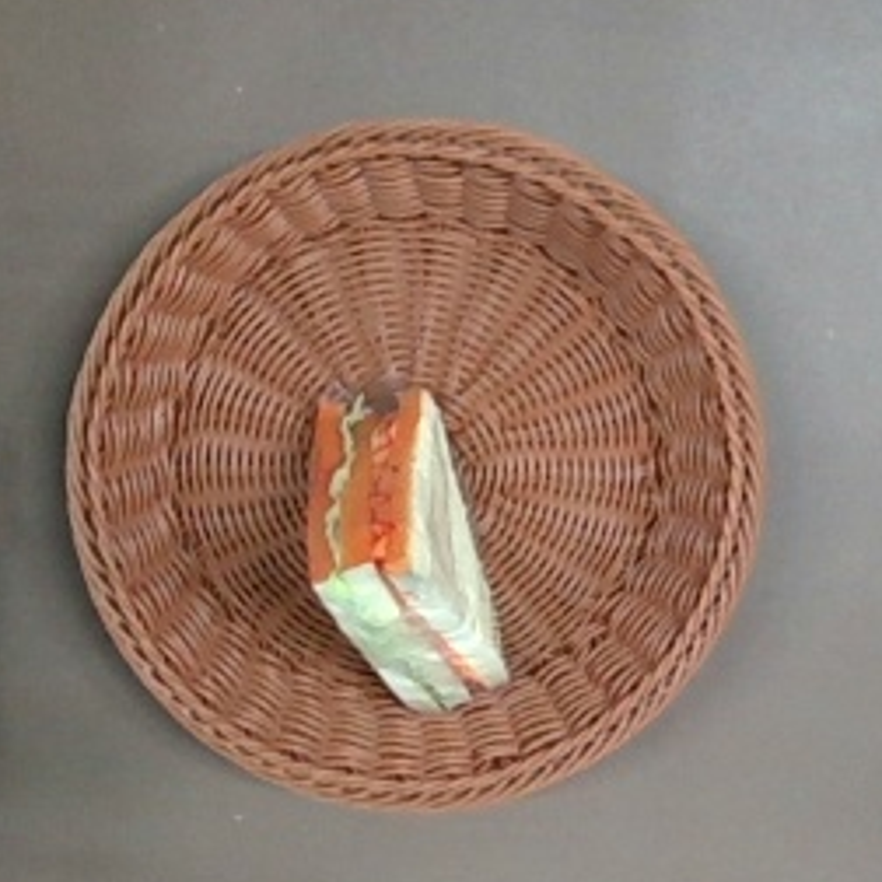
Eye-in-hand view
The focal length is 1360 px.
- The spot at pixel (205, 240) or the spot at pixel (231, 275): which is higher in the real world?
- The spot at pixel (205, 240).
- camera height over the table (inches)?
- 24.4 in.
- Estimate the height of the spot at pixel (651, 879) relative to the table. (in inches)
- 0.0 in.
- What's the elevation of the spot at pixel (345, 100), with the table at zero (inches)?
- 0.0 in.
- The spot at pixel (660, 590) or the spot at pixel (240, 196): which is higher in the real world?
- The spot at pixel (240, 196).
